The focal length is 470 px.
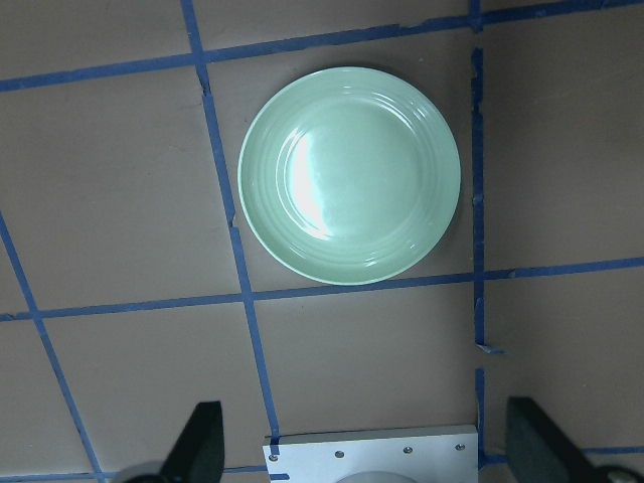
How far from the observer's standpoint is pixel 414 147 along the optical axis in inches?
16.61

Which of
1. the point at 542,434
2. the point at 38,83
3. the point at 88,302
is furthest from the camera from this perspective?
the point at 88,302

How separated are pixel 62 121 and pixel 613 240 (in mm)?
536

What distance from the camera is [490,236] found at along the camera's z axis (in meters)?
0.454

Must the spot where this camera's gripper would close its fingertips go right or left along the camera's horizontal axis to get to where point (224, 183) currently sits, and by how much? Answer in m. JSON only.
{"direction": "left", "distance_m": 0.110}

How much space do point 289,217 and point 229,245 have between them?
0.070 m

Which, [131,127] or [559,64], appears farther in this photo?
[131,127]

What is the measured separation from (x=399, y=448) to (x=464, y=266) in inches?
9.14

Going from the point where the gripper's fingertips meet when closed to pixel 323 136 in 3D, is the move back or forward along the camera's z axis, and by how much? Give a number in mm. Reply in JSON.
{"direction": "forward", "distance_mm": 263}

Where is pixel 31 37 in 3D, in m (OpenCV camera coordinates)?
(-0.260, -0.179, 0.408)

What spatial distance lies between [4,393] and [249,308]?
33.2 centimetres

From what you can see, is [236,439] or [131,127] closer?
[131,127]

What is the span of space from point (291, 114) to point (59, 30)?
21.4cm

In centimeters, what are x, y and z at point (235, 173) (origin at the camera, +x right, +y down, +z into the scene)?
(-8.6, -6.4, 44.4)

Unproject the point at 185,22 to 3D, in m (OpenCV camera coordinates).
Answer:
(-0.120, -0.187, 0.398)

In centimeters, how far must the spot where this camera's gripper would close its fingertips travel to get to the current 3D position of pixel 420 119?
30.7

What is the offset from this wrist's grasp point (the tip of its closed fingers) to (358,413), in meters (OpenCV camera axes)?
(0.026, 0.142, 0.379)

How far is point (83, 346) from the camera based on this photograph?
20.74 inches

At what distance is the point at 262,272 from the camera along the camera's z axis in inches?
18.94

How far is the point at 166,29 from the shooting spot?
401mm

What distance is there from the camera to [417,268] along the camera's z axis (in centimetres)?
47.0

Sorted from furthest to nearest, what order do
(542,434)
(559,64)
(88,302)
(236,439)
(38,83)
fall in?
(236,439), (88,302), (38,83), (559,64), (542,434)

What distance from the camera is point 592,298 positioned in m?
0.472

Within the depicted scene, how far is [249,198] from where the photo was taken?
440 mm

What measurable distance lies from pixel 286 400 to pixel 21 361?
0.312 metres

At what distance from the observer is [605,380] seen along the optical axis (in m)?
0.506

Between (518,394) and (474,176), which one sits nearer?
(474,176)
